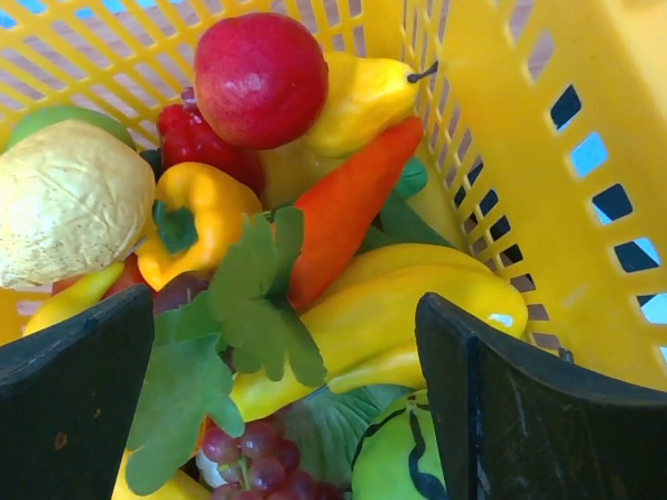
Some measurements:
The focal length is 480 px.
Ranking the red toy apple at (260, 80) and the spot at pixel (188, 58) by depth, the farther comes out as the spot at pixel (188, 58).
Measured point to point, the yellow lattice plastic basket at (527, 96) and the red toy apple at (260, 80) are thirteen centimetres apart.
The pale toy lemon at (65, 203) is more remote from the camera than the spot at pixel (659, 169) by eight centimetres.
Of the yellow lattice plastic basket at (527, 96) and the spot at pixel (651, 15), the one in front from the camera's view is the spot at pixel (651, 15).
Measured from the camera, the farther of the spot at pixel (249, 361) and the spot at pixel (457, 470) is the spot at pixel (249, 361).
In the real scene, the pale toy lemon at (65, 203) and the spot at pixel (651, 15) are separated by twenty-one centimetres, point to point.
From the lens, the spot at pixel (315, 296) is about twenty-three centimetres away.
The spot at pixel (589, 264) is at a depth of seventeen centimetres.
